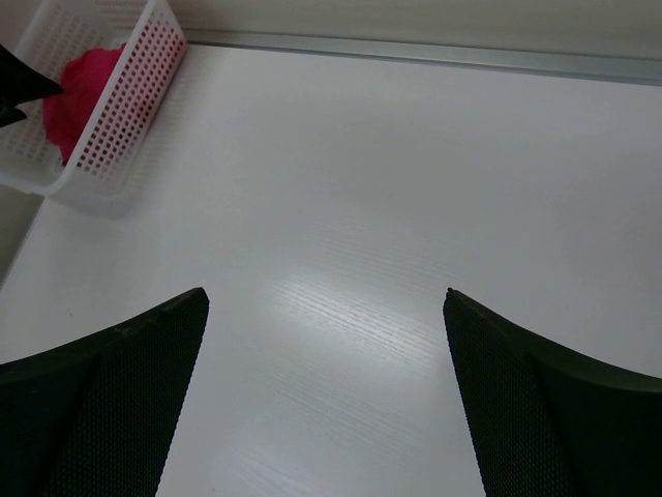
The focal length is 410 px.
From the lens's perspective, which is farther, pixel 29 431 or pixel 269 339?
pixel 269 339

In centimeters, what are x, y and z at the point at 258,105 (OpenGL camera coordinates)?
(-11.3, 19.3, -55.7)

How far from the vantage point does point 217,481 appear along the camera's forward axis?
42.7 centimetres

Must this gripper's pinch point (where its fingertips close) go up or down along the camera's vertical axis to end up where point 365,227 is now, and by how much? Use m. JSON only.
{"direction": "up", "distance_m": 0.039}

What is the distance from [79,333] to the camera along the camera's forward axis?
558 millimetres

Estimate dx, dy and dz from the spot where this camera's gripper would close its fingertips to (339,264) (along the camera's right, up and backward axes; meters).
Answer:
(0.005, -0.002, -0.298)

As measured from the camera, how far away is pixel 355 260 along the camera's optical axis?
442 millimetres

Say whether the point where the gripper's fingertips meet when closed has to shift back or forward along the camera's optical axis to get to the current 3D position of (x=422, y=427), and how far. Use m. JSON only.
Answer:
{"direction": "forward", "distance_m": 0.223}

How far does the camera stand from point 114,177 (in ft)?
1.913

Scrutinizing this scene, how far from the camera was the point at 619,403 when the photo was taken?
0.056 meters

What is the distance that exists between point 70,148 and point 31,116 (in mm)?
120

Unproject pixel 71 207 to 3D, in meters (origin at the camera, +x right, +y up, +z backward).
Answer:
(-0.428, 0.060, -0.641)

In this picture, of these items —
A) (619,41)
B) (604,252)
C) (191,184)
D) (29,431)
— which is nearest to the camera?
(29,431)

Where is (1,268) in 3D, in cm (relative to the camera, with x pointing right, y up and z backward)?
(-56.5, -3.9, -66.9)

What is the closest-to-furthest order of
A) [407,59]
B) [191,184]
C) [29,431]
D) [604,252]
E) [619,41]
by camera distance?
[29,431] → [604,252] → [619,41] → [407,59] → [191,184]

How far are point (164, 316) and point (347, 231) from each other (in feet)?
1.136

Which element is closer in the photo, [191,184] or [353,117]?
[353,117]

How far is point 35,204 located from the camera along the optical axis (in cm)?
69.5

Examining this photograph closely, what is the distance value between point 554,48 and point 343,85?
0.793 feet

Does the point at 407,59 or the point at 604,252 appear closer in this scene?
the point at 604,252

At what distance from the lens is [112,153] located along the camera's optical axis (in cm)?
56.2

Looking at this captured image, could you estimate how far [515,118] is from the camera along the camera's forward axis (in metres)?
0.423

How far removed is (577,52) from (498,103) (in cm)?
10.0

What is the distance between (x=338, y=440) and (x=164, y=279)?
30.3 centimetres

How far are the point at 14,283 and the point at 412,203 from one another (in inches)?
25.21

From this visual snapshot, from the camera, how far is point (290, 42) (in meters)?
0.571

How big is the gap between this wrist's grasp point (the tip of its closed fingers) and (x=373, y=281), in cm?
28.2
